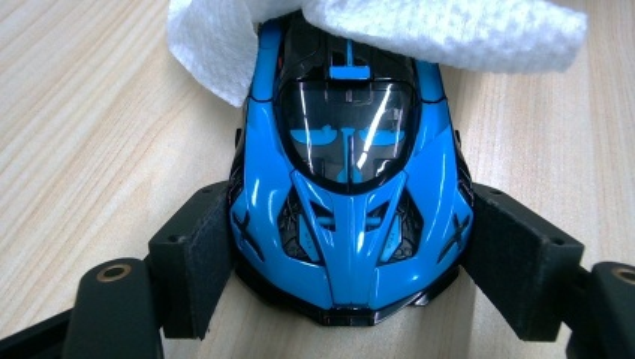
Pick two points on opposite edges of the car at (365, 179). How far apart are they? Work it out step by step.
Actual size ~ 6.1 cm
Opposite edges: (236, 153), (472, 202)
Size in pixels = sqrt((472 - 236)**2 + (202 - 153)**2) = 241 px
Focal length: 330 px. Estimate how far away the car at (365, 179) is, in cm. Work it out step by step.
Depth = focal length * actual size / size in pixels = 330 * 6.1 / 241 = 8.4 cm
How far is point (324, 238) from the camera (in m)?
0.075
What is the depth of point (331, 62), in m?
0.087
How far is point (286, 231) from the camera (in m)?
0.077
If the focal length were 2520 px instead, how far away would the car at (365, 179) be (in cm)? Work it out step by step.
Depth = focal length * actual size / size in pixels = 2520 * 6.1 / 241 = 63.8 cm
